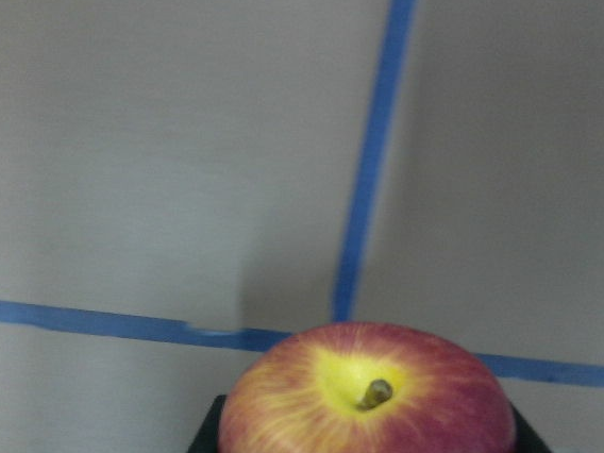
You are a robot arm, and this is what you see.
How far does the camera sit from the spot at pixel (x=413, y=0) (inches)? Around 8 inches
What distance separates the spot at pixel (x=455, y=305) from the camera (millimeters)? Around 211 millimeters
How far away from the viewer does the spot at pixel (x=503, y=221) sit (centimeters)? Around 21 centimeters
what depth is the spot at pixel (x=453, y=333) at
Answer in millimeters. Around 212 millimeters
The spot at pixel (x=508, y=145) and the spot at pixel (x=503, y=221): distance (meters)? Around 0.03 meters
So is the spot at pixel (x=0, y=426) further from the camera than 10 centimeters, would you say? Yes
